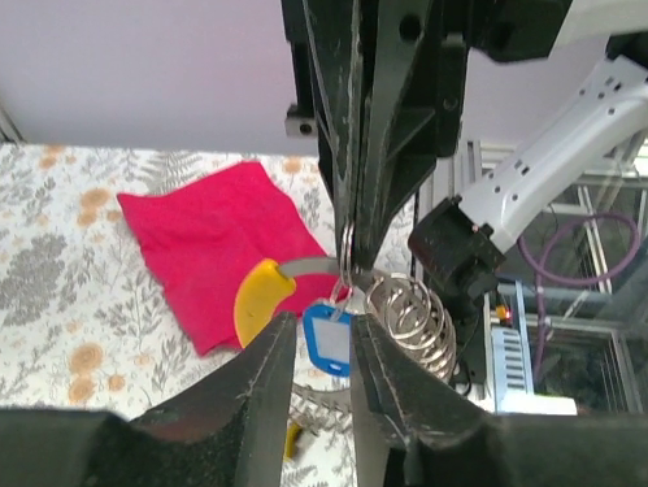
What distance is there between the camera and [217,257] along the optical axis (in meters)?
0.637

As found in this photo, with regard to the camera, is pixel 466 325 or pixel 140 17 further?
pixel 140 17

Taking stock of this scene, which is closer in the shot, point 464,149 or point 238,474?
point 238,474

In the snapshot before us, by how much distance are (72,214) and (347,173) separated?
0.693 m

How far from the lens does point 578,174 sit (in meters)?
0.468

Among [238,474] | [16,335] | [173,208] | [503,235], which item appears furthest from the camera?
[173,208]

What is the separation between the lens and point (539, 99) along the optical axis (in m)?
0.740

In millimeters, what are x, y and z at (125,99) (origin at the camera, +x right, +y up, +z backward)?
(-324, 235, -833)

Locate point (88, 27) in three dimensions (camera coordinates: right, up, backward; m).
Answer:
(-0.344, 0.315, -0.750)

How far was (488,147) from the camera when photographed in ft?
2.583

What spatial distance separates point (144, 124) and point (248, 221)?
1.067 ft

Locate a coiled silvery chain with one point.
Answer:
(416,320)

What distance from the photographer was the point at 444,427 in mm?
69

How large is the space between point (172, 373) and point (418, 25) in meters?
0.495

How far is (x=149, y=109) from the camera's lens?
33.15 inches

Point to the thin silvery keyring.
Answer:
(305,264)

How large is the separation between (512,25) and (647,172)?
59.0 centimetres

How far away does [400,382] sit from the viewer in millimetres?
91

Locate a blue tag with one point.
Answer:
[329, 339]

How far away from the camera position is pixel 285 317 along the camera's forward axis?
13.6 centimetres
